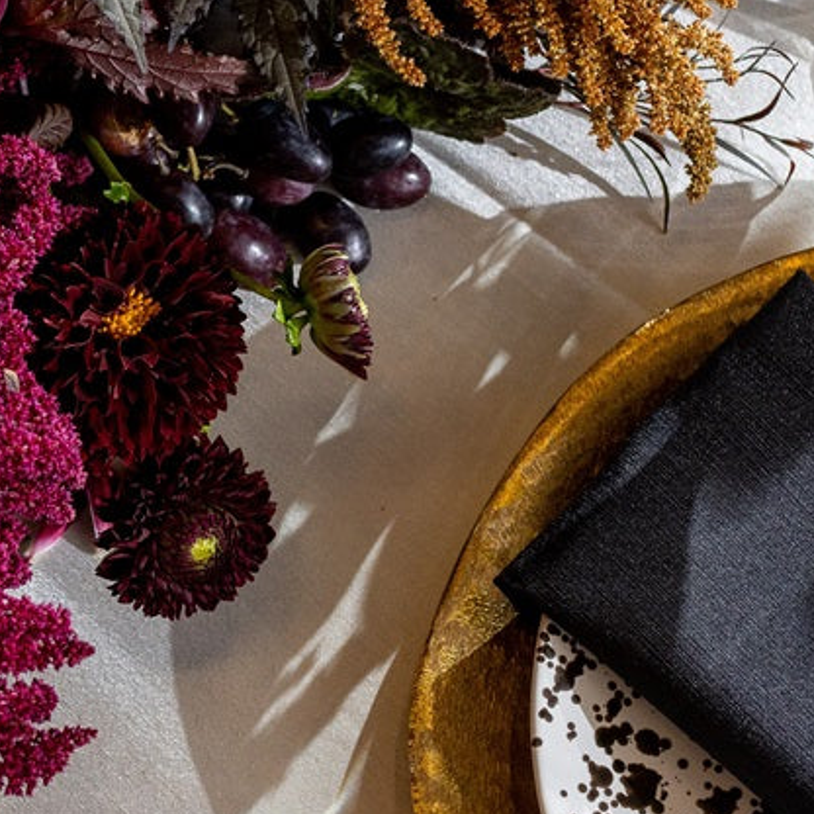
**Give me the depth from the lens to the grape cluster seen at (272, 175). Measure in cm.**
The distance between the lens and the grape cluster seen at (272, 175) is 85.0cm.

